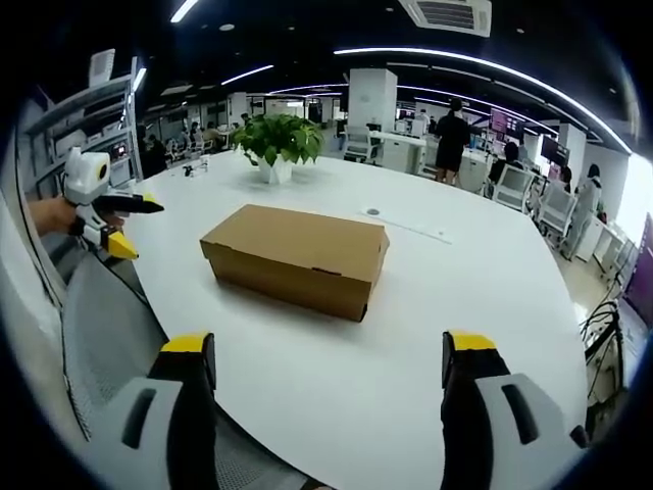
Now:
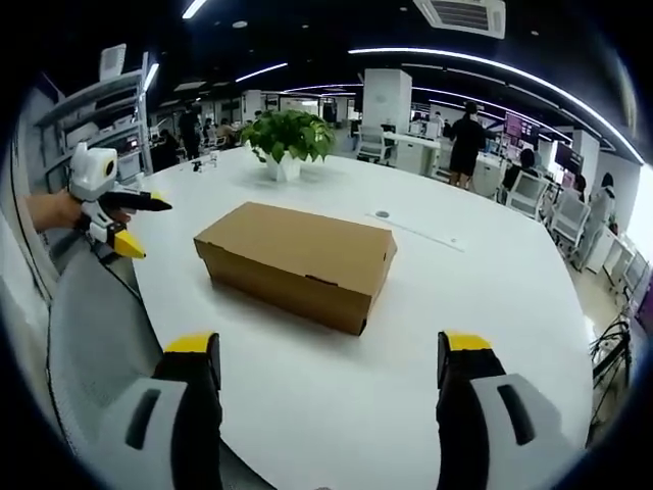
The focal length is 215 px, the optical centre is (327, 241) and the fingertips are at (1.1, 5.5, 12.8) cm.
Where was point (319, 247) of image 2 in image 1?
[320, 243]
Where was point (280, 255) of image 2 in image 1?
[285, 252]
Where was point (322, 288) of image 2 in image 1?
[326, 279]
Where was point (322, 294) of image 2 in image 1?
[326, 285]
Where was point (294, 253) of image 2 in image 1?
[298, 250]
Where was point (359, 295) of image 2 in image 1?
[362, 283]
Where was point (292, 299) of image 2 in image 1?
[297, 291]
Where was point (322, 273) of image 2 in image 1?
[326, 265]
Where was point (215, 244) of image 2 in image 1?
[222, 244]
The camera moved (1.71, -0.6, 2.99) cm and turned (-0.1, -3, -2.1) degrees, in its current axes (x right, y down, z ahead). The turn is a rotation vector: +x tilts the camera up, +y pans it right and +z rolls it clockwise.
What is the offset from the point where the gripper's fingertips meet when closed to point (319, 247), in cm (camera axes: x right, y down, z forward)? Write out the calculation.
Match in image 1: (320, 243)
Lens distortion: small
With the camera's turn undone = (320, 243) rotated by (0.1, 3, 2.1) degrees = (331, 243)
Disparity in x = 331 − 319 = 12 px
Pixels from centre = 331 − 327 = 4 px
Depth = (focal length × move right − pixels from centre × move ahead) / disparity = (215 × 1.71 − 4 × 2.99) / 12 = (367.65 − 11.96) / 12 = 355.69 / 12 = 29.6 cm
Right of the camera = (x − centre x) × depth / focal length = (319 − 327) × 29.6 / 215 = -1.1 cm
Down from the camera = (y − centre y) × depth / focal length = (247 − 241) × 29.6 / 215 = 0.8 cm
Offset = (right, down, depth) − fingertips = (-1.1, 0.8, 29.6) − (1.1, 5.5, 12.8) = (-2.2, -4.7, 16.8) cm
Is that point where the fingertips would close? no
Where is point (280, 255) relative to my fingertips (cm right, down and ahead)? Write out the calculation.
Match in image 1: (285, 252)
Lens distortion: too large to triangulate
Estimated depth ≈ 28.2 cm
Right of the camera = (x − centre x) × depth / focal length = (280 − 327) × 28.2 / 215 = -6.2 cm
Down from the camera = (y − centre y) × depth / focal length = (255 − 241) × 28.2 / 215 = 1.8 cm
Offset = (right, down, depth) − fingertips = (-6.2, 1.8, 28.2) − (1.1, 5.5, 12.8) = (-7.3, -3.7, 15.4) cm
Is that point where the fingertips would close? no
